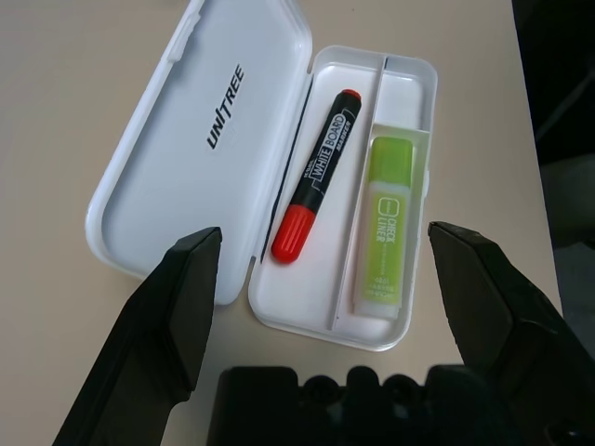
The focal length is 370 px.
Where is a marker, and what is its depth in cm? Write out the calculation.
Pixel: (307, 200)
Edge pixels: (304, 171), (329, 181)
Size in pixels = √((329 − 304)² + (181 − 171)²) = 27 px
Physical size ≈ 1.6 cm
Distance = focal length × physical size ÷ size in pixels = 370 × 1.6 ÷ 27 = 21.9 cm
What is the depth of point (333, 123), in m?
0.228
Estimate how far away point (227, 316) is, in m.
0.195
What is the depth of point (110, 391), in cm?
6.3
